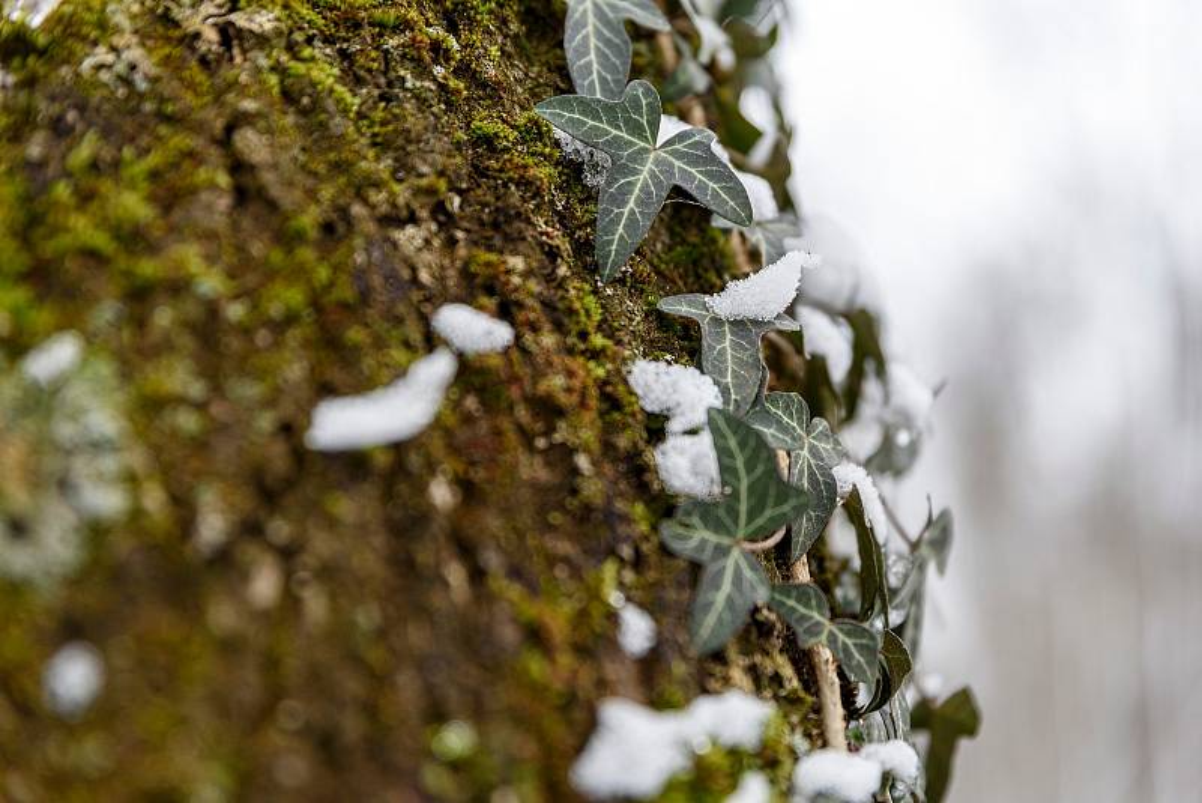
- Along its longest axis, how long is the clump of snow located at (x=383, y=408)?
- roughly 31 mm
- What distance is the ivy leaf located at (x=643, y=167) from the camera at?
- roughly 260 mm
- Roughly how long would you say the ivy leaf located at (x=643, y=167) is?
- roughly 56 mm
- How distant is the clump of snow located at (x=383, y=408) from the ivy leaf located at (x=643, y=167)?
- roughly 100 mm
